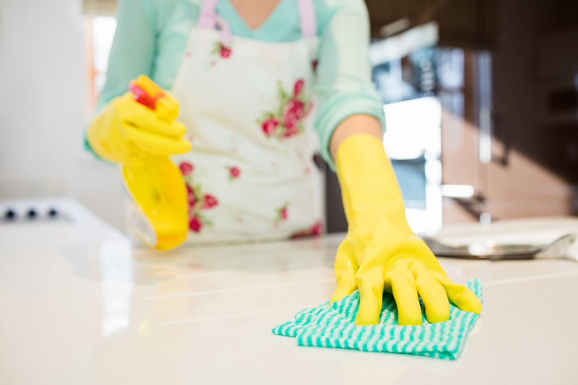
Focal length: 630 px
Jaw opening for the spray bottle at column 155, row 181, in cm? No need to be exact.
about 9 centimeters
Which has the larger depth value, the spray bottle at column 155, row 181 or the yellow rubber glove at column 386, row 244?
the spray bottle
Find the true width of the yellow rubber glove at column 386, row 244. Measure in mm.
about 93 millimeters
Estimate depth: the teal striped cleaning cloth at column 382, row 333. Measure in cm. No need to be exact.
about 58 centimeters
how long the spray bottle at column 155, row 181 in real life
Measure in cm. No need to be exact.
about 25 centimeters
